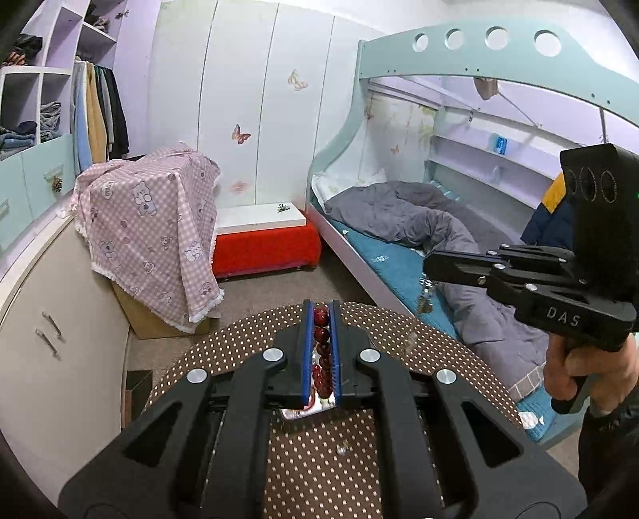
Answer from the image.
Where in the image do you see the dotted counter, and how far from the camera (in centimeters)? Answer: (248, 339), 36.5 cm
Need depth of the spot at (322, 313) from the camera. Answer in centimeters. Answer: 11.5 cm
Does the camera see the spot at (297, 84) at a greater distance than the spot at (481, 87)? Answer: yep
